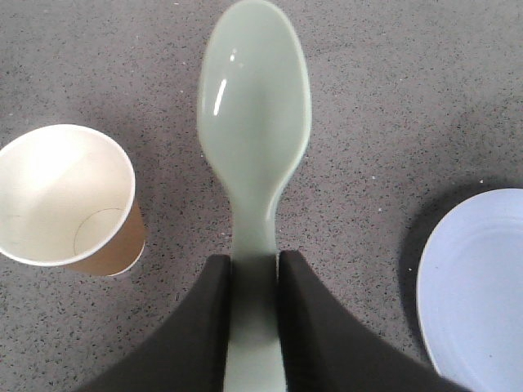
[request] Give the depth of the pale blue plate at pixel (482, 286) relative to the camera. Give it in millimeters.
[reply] 352 millimeters
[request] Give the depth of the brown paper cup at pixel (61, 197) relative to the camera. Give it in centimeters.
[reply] 29.2 centimeters
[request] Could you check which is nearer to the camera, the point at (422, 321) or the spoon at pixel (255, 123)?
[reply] the spoon at pixel (255, 123)
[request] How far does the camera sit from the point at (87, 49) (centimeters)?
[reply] 43.3 centimeters
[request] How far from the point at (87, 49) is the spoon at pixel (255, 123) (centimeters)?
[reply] 34.8 centimeters
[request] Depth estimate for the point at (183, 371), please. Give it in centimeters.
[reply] 6.4 centimeters
